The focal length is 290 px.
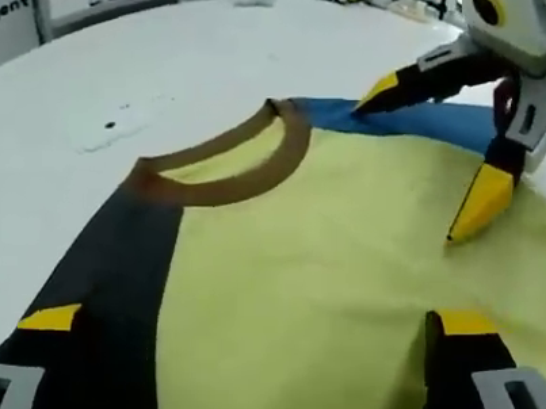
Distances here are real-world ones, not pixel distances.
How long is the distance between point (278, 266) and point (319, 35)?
47.5 cm

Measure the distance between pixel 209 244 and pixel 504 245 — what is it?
7.75 inches

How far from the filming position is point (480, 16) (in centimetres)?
12.2

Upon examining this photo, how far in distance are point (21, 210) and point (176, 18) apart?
1.909 feet

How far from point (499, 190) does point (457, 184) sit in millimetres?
72

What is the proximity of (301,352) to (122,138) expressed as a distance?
19.8 centimetres

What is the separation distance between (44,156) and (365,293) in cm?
25.6

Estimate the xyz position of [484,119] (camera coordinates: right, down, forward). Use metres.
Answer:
(0.282, -0.106, 0.293)

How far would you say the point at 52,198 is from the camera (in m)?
0.155

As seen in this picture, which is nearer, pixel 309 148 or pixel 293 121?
pixel 309 148

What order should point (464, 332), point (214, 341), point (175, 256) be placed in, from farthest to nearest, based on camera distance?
1. point (175, 256)
2. point (214, 341)
3. point (464, 332)

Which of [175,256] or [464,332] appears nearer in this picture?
[464,332]

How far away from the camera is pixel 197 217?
155mm

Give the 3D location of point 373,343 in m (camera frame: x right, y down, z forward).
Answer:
(0.045, 0.063, 0.113)

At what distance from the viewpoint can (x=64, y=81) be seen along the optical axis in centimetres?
28.6

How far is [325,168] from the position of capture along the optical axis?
189 millimetres

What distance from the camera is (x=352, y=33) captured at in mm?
511

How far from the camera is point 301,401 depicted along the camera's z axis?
0.095 meters

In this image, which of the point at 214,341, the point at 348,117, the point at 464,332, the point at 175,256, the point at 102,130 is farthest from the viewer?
the point at 348,117

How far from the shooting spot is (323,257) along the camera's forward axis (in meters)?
0.143

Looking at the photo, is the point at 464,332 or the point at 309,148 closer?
the point at 464,332

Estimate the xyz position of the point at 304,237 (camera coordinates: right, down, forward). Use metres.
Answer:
(0.016, 0.018, 0.151)

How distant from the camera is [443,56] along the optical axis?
0.183m
